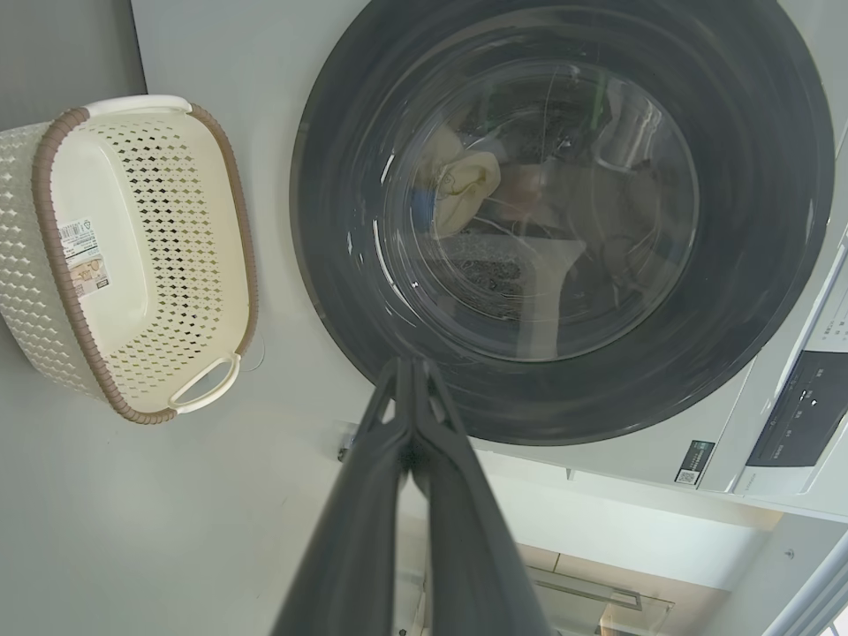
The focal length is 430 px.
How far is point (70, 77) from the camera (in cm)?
43.4
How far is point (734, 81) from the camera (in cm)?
31.6
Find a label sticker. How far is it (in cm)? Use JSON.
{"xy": [77, 232], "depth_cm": 44.9}
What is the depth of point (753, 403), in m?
0.435
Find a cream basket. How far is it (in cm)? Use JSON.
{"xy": [101, 195], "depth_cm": 46.0}
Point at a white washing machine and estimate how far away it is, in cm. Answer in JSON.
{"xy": [610, 200], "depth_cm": 42.4}
